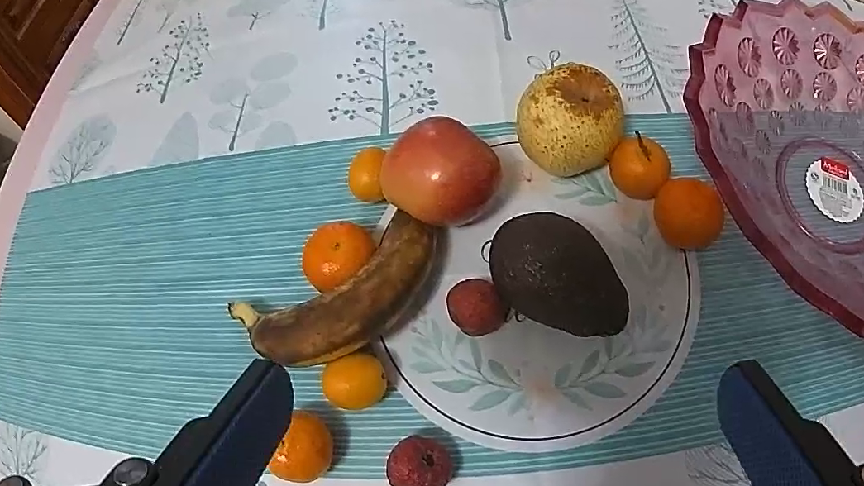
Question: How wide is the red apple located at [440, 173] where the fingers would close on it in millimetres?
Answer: 64 mm

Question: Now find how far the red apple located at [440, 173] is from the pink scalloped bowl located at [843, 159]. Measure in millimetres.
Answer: 308 mm

